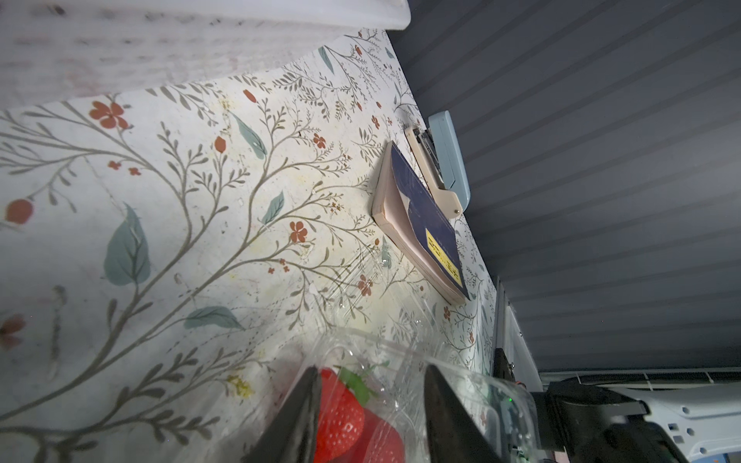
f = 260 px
### Determine how far the end effector tips are from the strawberry near (340, 410). Measure in cm.
4.8 centimetres in a straight line.

